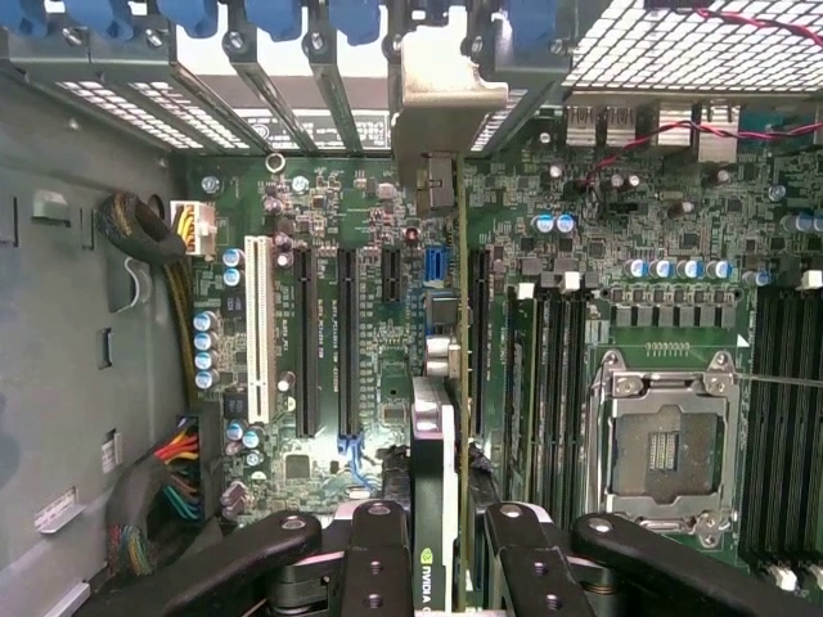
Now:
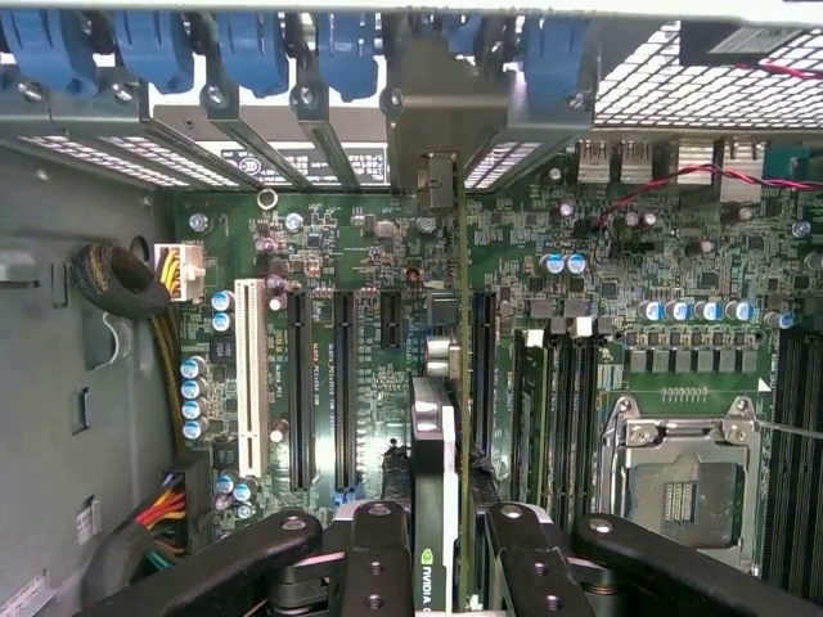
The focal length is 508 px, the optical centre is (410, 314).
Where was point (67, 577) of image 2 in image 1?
[93, 499]
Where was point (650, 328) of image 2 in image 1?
[635, 286]
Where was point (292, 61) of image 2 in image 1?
[304, 9]
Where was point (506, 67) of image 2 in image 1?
[493, 17]
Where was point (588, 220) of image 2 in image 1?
[576, 181]
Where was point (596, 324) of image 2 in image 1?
[583, 280]
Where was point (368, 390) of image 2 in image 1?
[369, 343]
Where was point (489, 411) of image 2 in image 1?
[483, 366]
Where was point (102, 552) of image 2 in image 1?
[124, 480]
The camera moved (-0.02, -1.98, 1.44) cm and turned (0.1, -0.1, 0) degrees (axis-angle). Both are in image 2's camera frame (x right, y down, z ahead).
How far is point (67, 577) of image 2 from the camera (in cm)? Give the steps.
Match in image 1: (93, 499)
Lens distortion: small
Without the rotation = (93, 499) rotated by (-0.1, 0.1, 0) degrees = (94, 500)
Parallax in y = 500 - 577 = -77 px
Pixels from centre = 500 - 314 = 186 px
Depth = (focal length × move down - pixels from centre × move ahead) / parallax = (508 × (-1.98) - 186 × 1.44) / (-77) = (-1005.84 - 267.84) / (-77) = -1273.68 / (-77) = 16.5 cm
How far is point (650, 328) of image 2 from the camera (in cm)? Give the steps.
Match in image 1: (635, 286)
Lens distortion: small
Without the rotation = (635, 286) rotated by (-0.1, 0.1, 0) degrees = (636, 287)
Parallax in y = 287 - 328 = -41 px
Pixels from centre = 287 - 314 = -27 px
Depth = (focal length × move down - pixels from centre × move ahead) / parallax = (508 × (-1.98) - (-27) × 1.44) / (-41) = (-1005.84 - (-38.88)) / (-41) = -966.96 / (-41) = 23.6 cm
